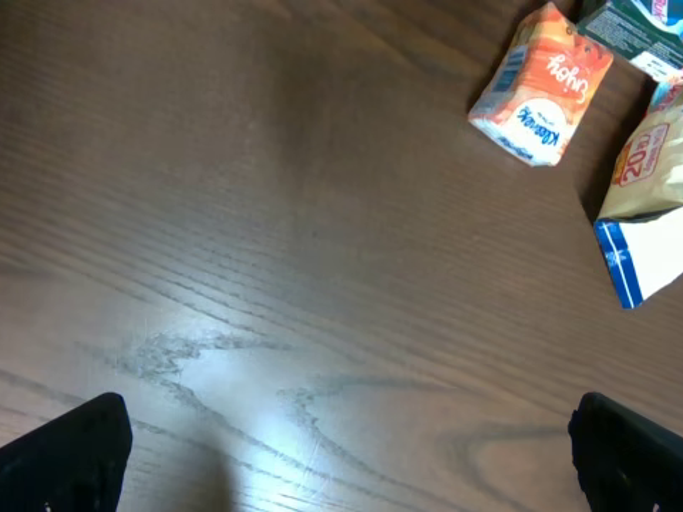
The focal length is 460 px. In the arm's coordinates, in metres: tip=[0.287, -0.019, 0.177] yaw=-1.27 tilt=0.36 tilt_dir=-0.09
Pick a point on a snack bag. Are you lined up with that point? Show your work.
Snack bag: at (528, 111)
Going straight down, the gripper lands at: (299, 276)
Gap right in the image ≈ 0.120 m
Gap up in the image ≈ 0.095 m
Image right, in the arm's axes = (cos(yaw), sin(yaw)) = (cos(-1.27), sin(-1.27)) = (0.296, -0.955)
Image up, in the arm's axes = (-sin(yaw), cos(yaw)) = (0.955, 0.296)
Move = gap right * image right + gap up * image up = 0.120 * (0.296, -0.955) + 0.095 * (0.955, 0.296) = (0.126, -0.086) m
Goal = tip + move = (0.287, -0.019) + (0.126, -0.086) = (0.413, -0.105) m
Length of the move = sqrt(0.126^2 + (-0.086)^2) = 0.153 m
Lined up (within 0.02 m)? 0.153 >= 0.02, so no
